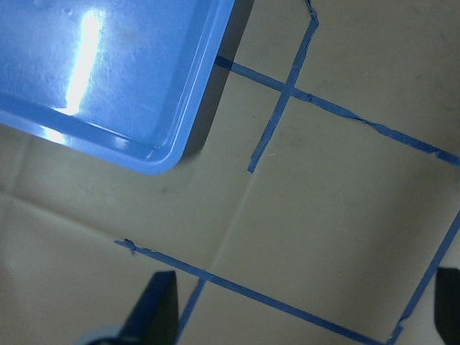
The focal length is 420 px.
Compared with the jaws, the blue tray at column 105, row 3 is off to the left.
From where the picture was taken, the blue tray is about 0.448 m away.
Pointing the TCP at the blue tray means moving it in the image up.
